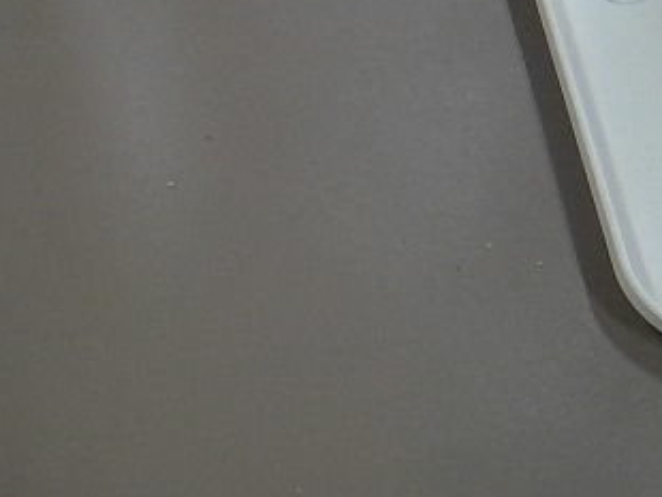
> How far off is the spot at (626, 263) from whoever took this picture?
Roughly 33.3 cm.
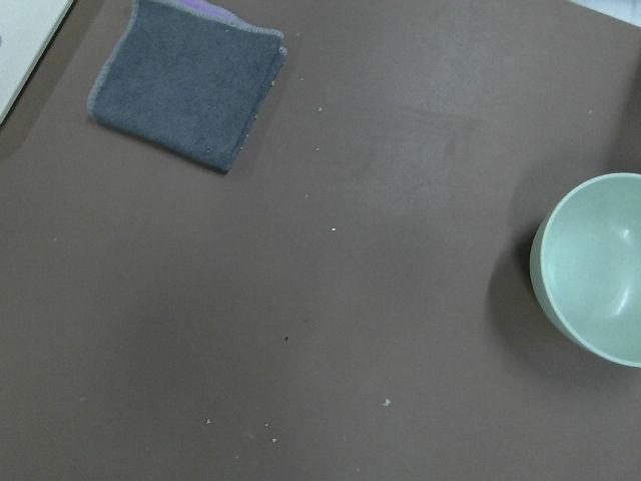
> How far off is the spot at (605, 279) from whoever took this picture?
Roughly 36.2 cm.
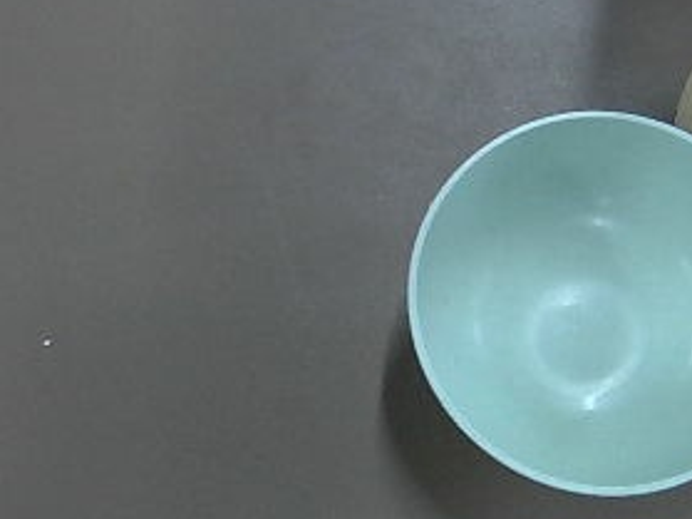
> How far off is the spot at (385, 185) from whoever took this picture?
Roughly 46.0 cm.
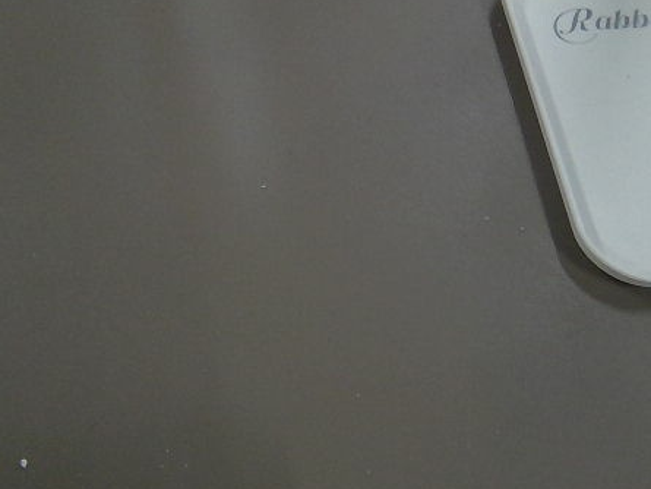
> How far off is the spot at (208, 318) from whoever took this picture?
Roughly 30.3 cm.
